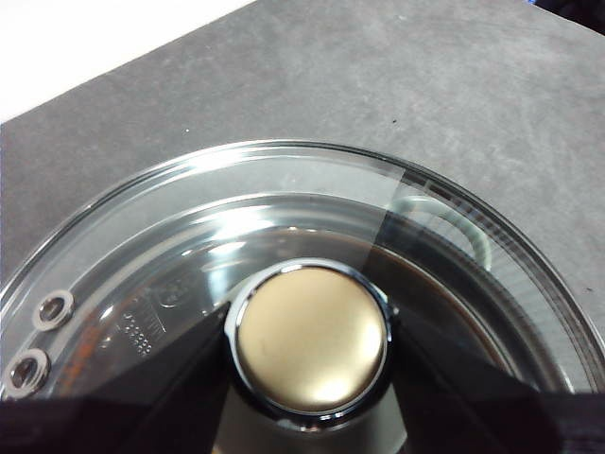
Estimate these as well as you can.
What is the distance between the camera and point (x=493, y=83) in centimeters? 53.7
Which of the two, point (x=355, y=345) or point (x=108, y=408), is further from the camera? point (x=355, y=345)
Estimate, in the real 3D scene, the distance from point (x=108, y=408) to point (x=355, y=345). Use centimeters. 5.7
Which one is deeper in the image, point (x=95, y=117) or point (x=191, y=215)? point (x=95, y=117)
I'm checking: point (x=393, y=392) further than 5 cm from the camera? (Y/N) Y.
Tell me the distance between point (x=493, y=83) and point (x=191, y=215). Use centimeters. 47.9
